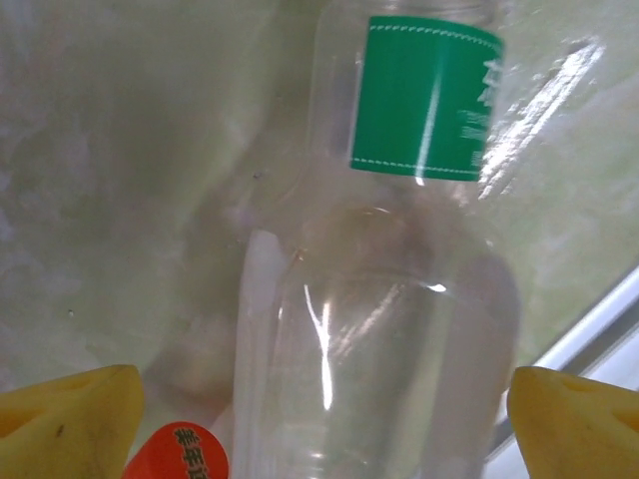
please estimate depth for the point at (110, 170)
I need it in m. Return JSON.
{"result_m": 0.125}
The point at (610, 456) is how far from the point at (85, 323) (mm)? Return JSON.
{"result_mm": 155}
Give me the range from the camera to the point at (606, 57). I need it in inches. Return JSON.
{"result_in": 4.3}
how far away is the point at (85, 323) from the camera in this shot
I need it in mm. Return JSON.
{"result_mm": 143}
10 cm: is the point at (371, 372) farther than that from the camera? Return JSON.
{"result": true}
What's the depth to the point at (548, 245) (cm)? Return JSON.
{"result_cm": 12.8}
